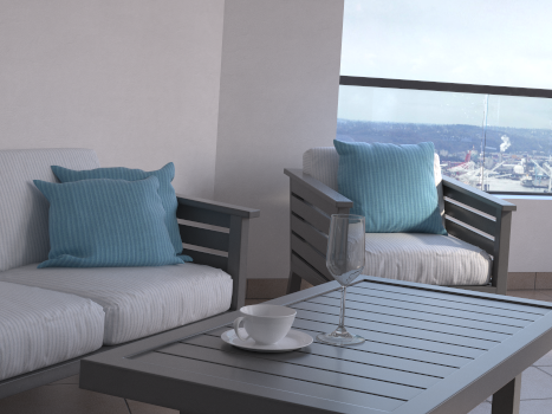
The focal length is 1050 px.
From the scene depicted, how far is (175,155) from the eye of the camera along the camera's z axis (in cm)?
470

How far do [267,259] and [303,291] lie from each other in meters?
2.18

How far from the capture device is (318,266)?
4.39 meters

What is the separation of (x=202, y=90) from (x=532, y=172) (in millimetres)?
2058

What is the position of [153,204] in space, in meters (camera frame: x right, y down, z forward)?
(-0.41, -0.01, 3.63)

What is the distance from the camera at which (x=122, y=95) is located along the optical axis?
4.33 meters

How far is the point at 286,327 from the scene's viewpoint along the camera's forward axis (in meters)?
2.31

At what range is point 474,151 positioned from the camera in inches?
224

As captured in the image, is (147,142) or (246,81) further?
(246,81)

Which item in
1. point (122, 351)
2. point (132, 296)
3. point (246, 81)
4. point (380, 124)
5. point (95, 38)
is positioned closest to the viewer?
point (122, 351)

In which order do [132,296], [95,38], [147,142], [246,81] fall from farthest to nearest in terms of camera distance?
1. [246,81]
2. [147,142]
3. [95,38]
4. [132,296]

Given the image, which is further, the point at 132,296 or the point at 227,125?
the point at 227,125

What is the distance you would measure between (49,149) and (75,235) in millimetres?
428

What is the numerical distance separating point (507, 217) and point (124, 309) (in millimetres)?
1859

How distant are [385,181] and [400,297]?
1.70m

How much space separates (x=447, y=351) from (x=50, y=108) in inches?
84.5

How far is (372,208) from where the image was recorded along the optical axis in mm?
4554

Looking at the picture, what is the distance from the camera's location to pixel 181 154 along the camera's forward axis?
186 inches

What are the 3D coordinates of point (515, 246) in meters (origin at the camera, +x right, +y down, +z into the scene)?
(1.30, 0.22, 5.62)

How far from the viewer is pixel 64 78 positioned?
4.03 m

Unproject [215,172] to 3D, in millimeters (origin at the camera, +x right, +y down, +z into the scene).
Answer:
(-281, -166, 4985)

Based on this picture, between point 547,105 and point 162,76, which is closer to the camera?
point 162,76

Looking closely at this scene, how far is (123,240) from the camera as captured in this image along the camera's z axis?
3.48 m
